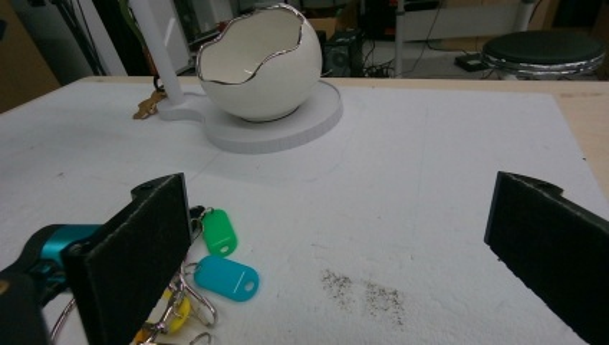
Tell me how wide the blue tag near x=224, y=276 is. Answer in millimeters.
approx. 20 millimeters
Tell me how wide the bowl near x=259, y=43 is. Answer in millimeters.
approx. 124 millimeters
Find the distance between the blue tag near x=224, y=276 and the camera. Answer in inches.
approx. 7.8 inches
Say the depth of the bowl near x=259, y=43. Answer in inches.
approx. 14.6 inches
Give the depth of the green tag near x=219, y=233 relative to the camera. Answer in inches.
approx. 9.0 inches
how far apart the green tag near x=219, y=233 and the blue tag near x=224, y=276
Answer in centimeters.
approx. 3.9 centimeters
